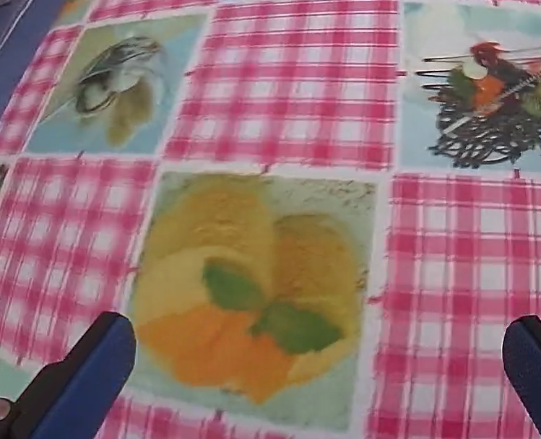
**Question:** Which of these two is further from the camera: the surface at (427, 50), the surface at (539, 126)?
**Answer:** surface at (427, 50)

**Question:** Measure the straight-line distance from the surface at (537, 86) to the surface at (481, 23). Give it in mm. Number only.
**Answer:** 53

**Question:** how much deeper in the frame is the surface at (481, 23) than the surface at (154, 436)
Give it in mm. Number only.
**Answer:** 42

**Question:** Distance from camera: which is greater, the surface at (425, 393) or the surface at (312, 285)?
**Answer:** surface at (312, 285)

